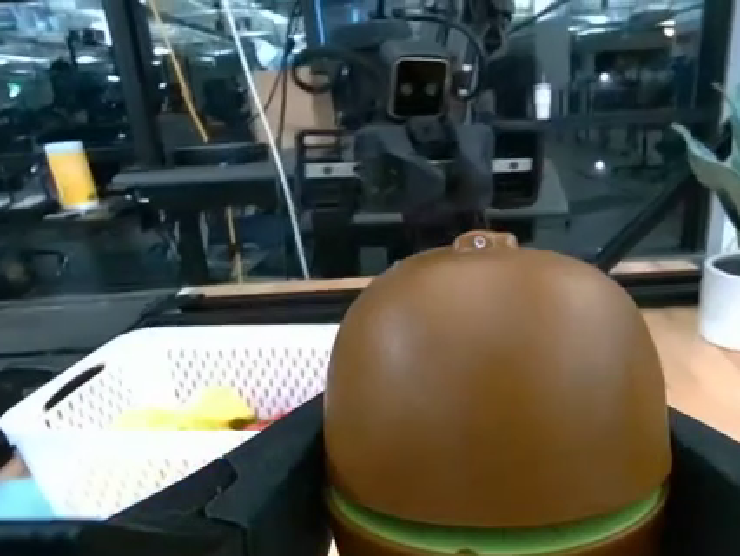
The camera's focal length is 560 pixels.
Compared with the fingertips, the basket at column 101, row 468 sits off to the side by 20.0 cm to the left.
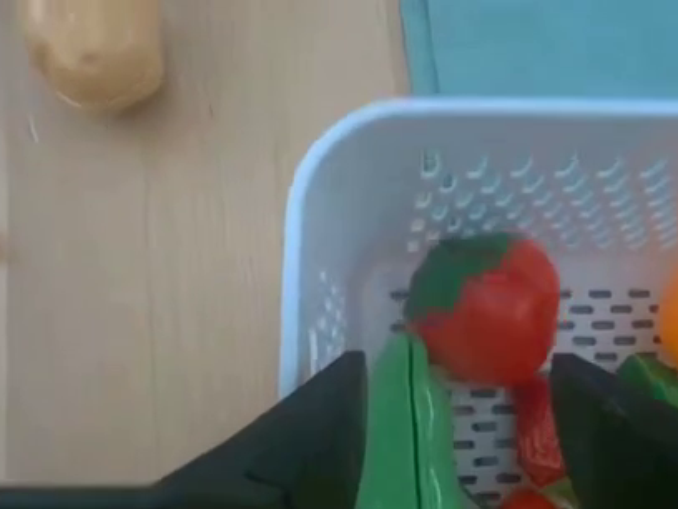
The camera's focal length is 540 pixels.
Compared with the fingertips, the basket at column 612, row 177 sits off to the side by 4.3 cm to the right.
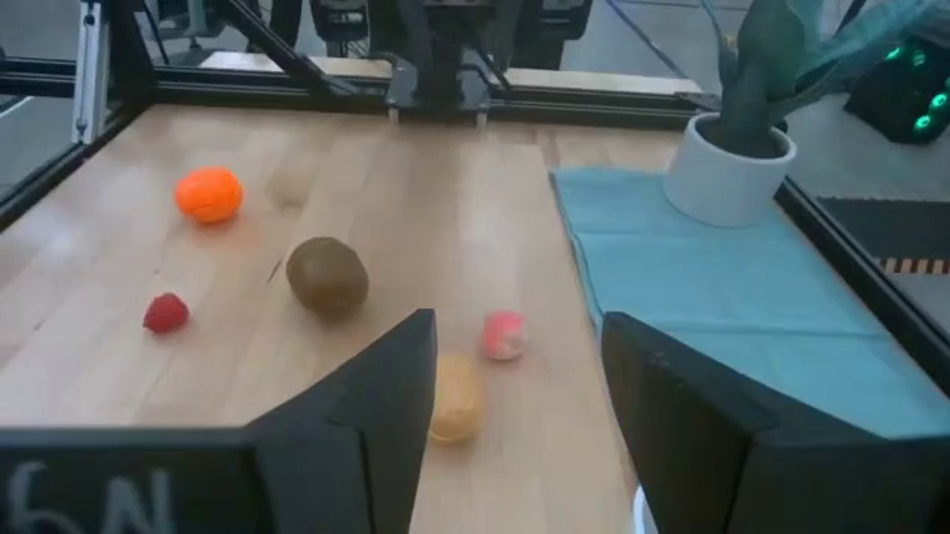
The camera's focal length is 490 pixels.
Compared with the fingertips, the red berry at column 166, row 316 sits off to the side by 21.6 cm to the left.
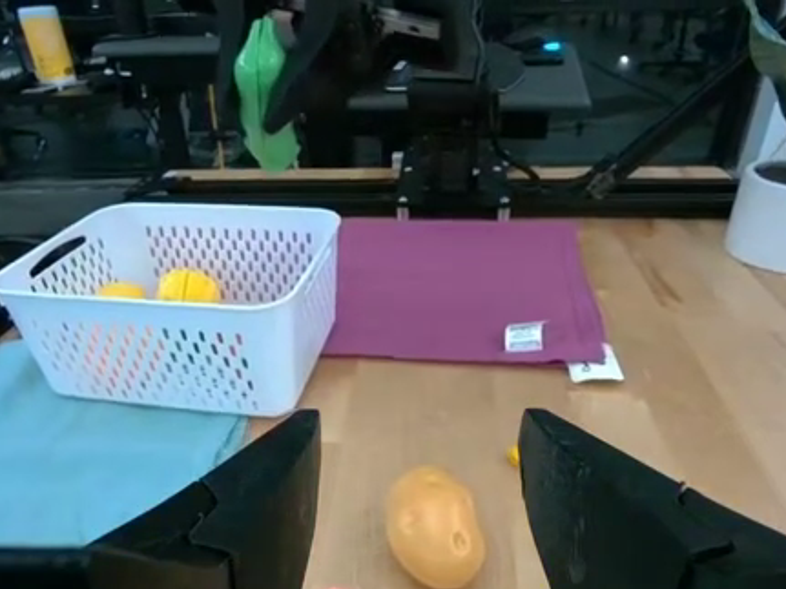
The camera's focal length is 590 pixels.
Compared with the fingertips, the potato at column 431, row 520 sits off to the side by 1.6 cm to the right.
